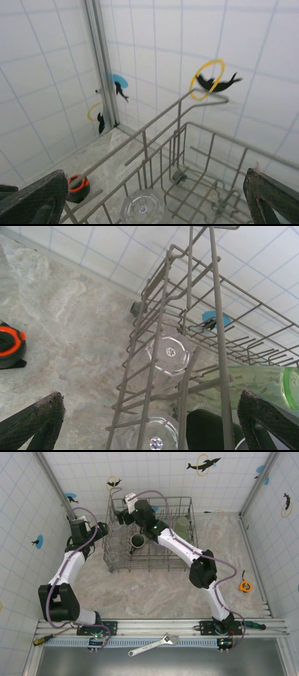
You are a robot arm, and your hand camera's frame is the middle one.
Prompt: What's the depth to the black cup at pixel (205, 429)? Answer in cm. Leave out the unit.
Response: 26.2

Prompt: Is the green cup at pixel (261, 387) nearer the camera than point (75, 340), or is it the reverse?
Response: green cup at pixel (261, 387)

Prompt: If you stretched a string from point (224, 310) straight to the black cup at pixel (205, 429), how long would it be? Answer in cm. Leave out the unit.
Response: 32.9

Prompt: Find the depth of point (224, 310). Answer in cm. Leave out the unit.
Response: 48.9

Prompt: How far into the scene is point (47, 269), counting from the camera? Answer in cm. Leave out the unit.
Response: 36.4

